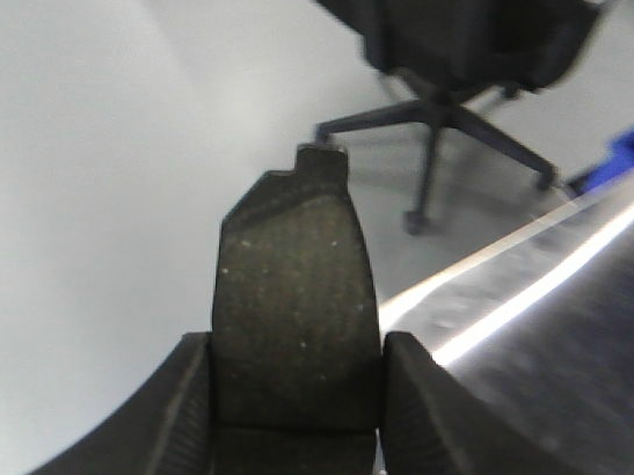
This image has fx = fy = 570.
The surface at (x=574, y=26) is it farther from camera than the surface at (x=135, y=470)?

yes

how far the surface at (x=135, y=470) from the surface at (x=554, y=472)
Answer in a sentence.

The surface at (x=135, y=470) and the surface at (x=554, y=472) are 5.2 cm apart.

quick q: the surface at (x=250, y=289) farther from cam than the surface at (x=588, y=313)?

no

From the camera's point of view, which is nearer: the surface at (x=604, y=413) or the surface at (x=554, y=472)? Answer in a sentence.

Measured from the camera, the closer of the surface at (x=604, y=413) and the surface at (x=554, y=472) is the surface at (x=554, y=472).

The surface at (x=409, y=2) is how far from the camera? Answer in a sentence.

By my estimate, the surface at (x=409, y=2) is 110.3 cm from the camera.

